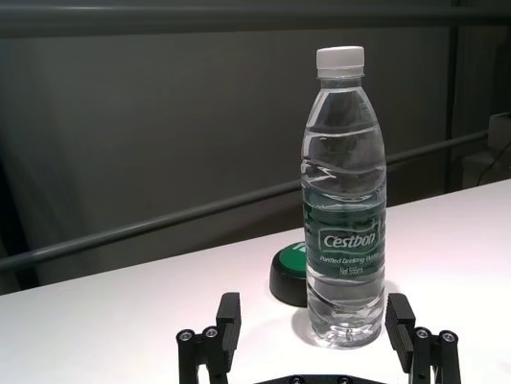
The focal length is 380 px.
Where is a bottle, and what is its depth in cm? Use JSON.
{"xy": [342, 150], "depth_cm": 25.4}
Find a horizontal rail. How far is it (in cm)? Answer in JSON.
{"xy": [98, 240], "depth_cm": 65.4}
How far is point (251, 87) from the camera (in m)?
0.93
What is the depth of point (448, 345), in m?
0.14
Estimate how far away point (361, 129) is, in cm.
25.4
